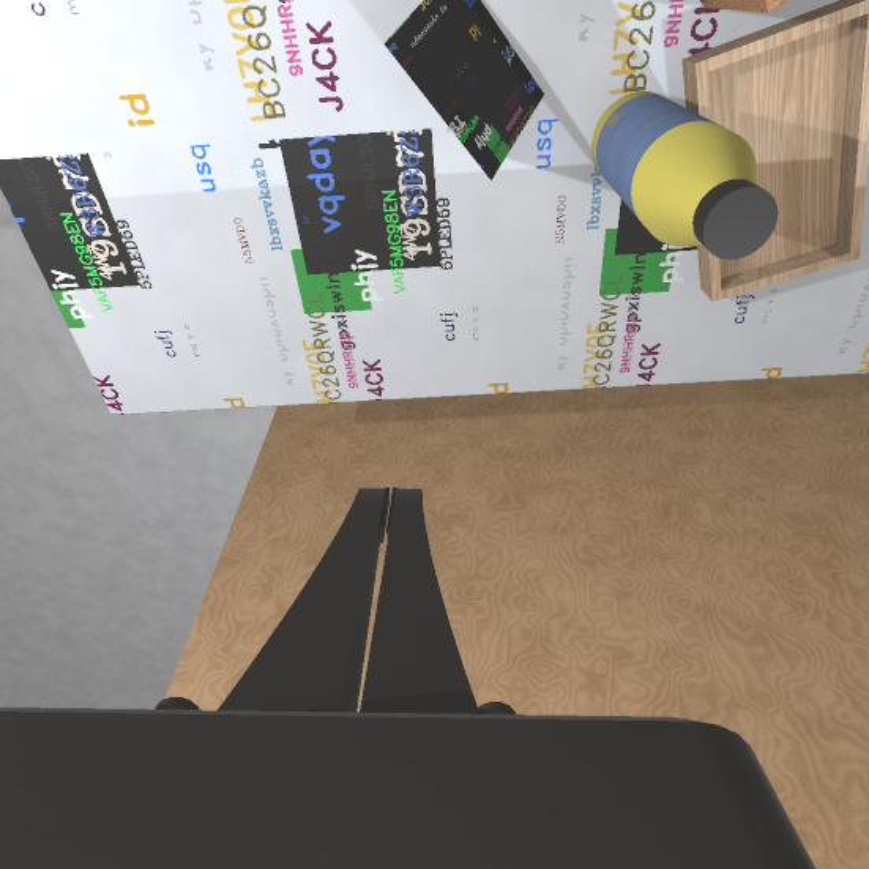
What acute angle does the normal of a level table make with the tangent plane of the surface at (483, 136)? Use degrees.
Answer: 33
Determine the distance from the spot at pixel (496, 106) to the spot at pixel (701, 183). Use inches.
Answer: 5.4
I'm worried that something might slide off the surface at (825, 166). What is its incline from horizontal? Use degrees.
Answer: 0
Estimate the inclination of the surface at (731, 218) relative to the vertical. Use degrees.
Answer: 90
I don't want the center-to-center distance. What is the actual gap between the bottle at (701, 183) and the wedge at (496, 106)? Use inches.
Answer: 1.5
